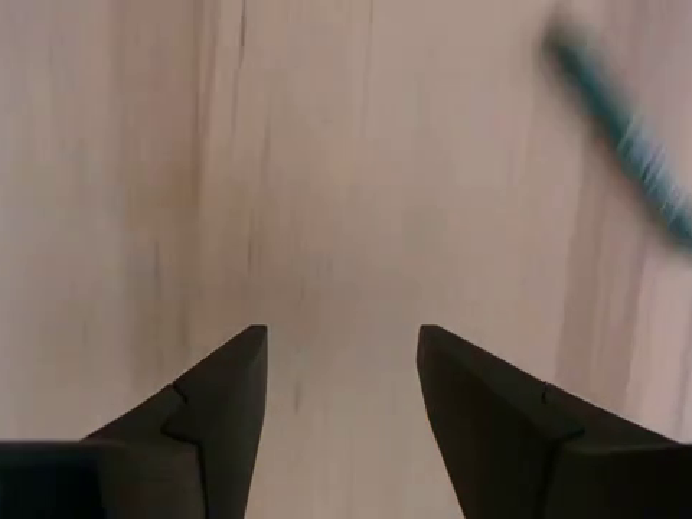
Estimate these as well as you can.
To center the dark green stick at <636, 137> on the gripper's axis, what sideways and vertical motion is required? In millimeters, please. Move 89 mm right and 43 mm up.
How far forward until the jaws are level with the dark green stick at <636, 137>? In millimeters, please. Close to 49 mm.
